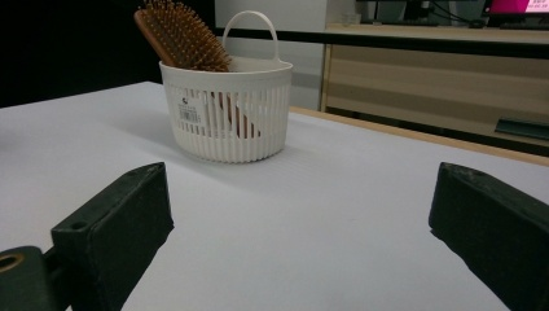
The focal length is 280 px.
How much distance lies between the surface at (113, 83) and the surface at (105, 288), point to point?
105.4 cm
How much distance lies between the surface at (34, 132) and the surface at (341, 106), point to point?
137.2 cm
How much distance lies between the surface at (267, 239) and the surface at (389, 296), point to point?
9.0 cm
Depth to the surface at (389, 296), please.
17.2 cm
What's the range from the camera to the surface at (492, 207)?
6.8 cm
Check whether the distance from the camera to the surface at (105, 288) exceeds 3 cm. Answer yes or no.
Yes
